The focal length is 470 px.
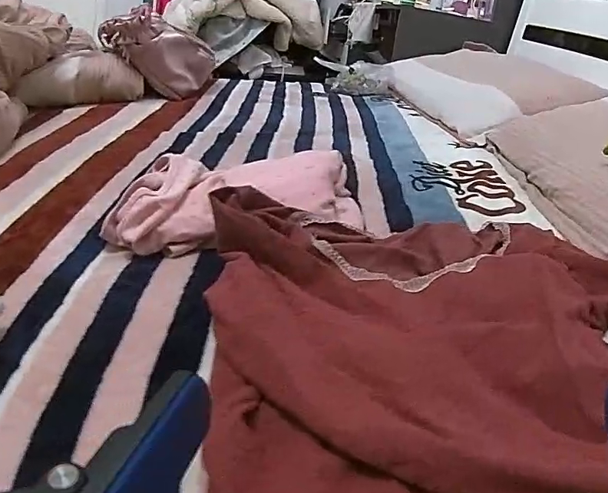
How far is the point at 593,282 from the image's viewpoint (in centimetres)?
38.8

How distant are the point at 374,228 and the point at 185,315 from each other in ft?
0.851

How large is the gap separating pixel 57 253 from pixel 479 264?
1.393ft

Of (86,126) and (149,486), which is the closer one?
(149,486)

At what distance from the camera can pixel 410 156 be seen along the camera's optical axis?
0.807 m

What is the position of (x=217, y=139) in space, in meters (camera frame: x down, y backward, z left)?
(-0.190, -0.827, 0.160)

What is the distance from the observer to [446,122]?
3.229 feet

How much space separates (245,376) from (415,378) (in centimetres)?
11.0

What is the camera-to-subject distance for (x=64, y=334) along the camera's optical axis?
332mm

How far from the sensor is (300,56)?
6.576 ft

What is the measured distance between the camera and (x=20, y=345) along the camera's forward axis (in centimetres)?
31.4

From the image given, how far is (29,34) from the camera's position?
0.770 meters

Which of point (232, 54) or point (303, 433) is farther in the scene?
point (232, 54)

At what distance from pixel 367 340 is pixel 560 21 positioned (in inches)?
52.60

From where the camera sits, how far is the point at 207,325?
36.2 centimetres

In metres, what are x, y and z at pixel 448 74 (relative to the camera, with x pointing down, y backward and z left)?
(-0.465, -1.163, -0.374)

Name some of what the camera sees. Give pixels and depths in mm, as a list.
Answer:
- pink garment (289,175): 526 mm

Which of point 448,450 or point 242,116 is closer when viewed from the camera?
point 448,450
